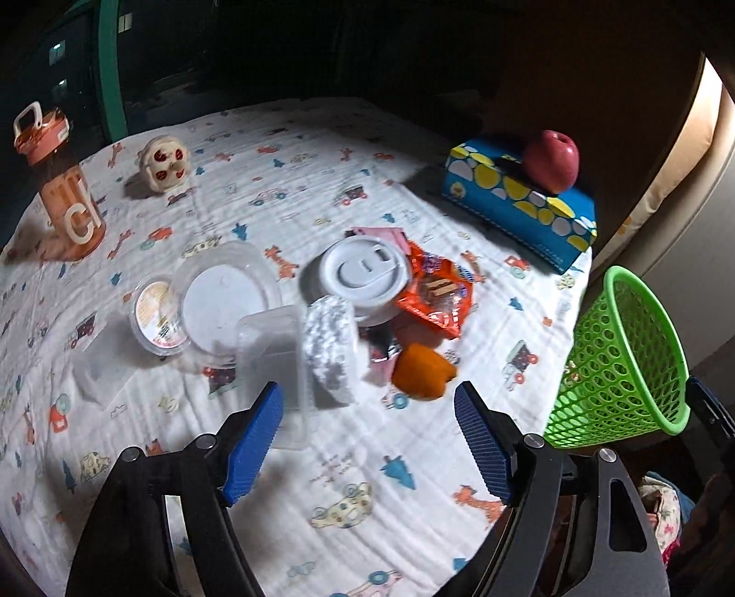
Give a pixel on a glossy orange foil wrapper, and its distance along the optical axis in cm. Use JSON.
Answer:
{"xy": [437, 294], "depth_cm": 23.5}

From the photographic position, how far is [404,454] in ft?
0.615

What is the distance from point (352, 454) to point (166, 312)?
18.7cm

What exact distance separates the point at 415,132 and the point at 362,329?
20.85 inches

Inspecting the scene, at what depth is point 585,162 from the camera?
0.312 meters

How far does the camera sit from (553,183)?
272mm

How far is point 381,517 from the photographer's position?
158mm

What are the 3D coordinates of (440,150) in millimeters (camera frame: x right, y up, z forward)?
(153, 333, 501)

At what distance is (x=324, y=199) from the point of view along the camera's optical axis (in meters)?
0.342

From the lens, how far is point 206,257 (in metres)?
0.208

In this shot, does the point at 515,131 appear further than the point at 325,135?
No

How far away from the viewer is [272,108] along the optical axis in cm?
50.6

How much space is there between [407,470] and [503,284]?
0.743 feet

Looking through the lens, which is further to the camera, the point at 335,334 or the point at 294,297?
the point at 294,297

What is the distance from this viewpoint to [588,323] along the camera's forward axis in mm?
306

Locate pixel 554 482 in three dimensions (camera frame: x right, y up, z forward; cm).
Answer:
(4.9, -4.4, 5.1)

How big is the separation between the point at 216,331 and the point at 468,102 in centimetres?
68.5

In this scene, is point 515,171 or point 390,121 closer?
point 515,171
